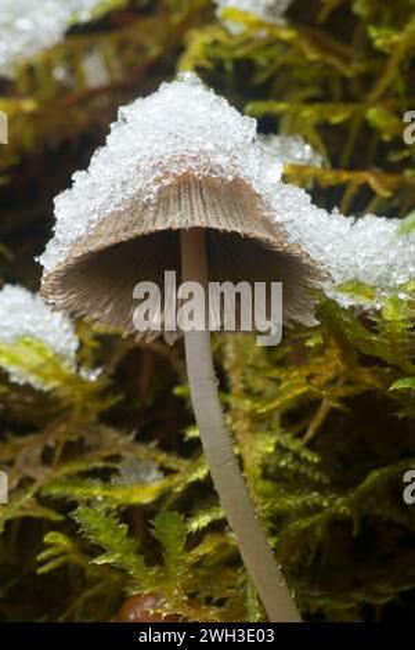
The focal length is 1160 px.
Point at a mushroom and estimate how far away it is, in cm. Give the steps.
Location: (191, 233)
Endpoints: (145, 100), (270, 618)
Span in the image = √((270 − 145)² + (618 − 100)²) = 533 px
Actual span ≈ 4.7 cm
Distance from the camera = focal length × actual span / span in the image = 1160 × 4.7 / 533 = 10.2 cm
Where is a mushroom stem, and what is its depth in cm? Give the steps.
Location: (226, 452)
Endpoints: (181, 231), (273, 621)
Span in the image = √((273 − 181)² + (621 − 231)²) = 401 px
Actual span ≈ 3.5 cm
Distance from the camera = focal length × actual span / span in the image = 1160 × 3.5 / 401 = 10.1 cm
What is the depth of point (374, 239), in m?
0.113
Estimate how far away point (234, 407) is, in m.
0.126
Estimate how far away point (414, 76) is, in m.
0.134
